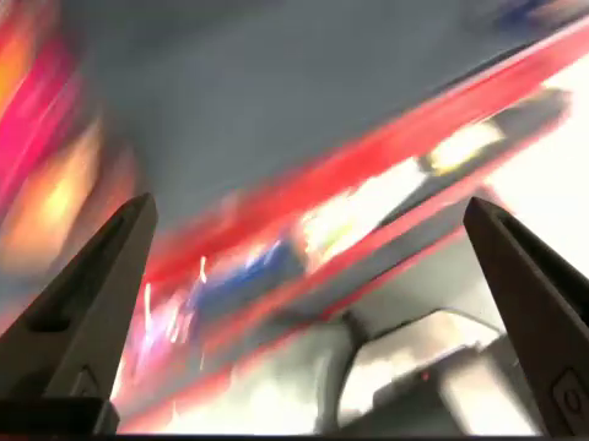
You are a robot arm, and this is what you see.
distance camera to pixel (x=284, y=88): 295 mm
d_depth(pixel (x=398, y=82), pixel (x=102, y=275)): 213 mm
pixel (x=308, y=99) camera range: 292 mm
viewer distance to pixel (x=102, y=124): 277 mm
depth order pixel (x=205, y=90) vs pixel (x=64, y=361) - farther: pixel (x=205, y=90)
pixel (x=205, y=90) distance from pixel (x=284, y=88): 57 mm
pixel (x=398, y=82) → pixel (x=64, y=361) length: 290 mm
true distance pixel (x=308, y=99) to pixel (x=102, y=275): 233 mm
